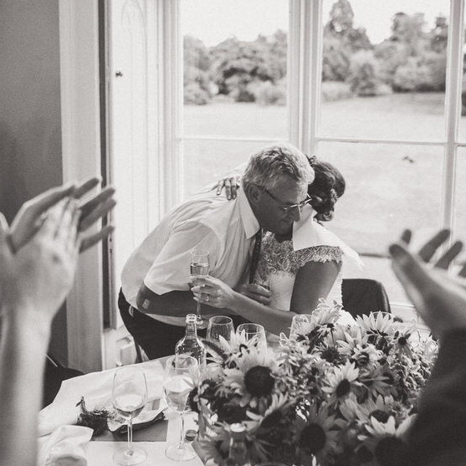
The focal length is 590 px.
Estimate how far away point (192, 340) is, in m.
1.607
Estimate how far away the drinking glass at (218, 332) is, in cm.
149.5
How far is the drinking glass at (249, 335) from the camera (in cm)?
143.2
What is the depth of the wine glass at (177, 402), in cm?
137.5
